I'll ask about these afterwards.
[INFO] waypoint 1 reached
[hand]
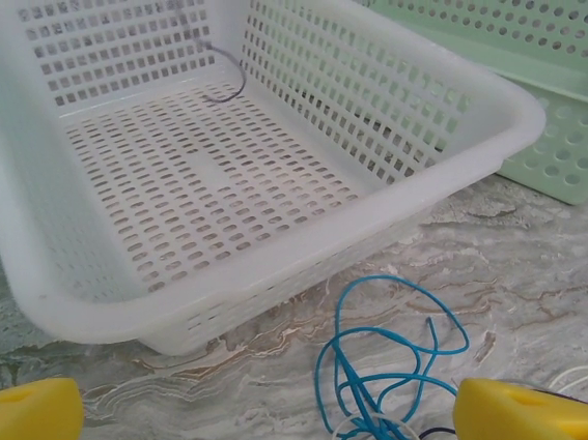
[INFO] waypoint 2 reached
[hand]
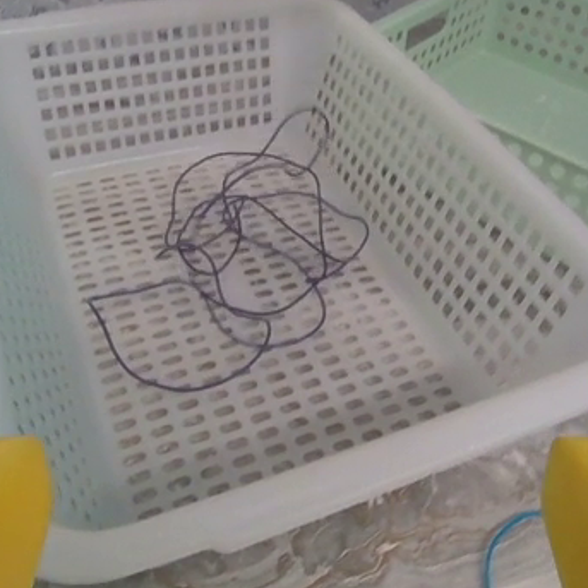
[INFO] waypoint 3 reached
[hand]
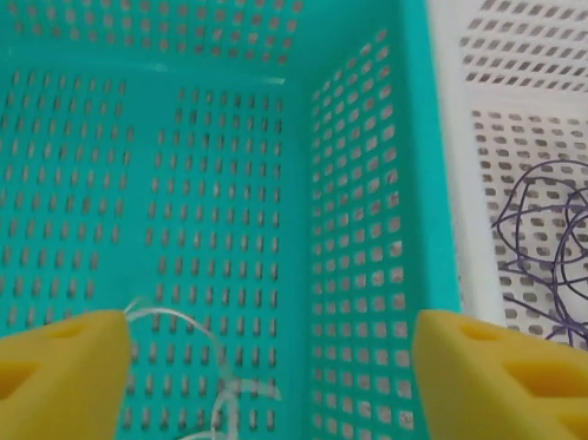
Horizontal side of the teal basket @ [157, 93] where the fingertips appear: right
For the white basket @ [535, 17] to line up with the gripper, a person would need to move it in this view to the left.
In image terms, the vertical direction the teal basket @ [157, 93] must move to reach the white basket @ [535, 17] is up.
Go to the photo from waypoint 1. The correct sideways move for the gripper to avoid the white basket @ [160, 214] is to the right.
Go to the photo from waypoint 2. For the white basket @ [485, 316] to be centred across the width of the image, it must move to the left.
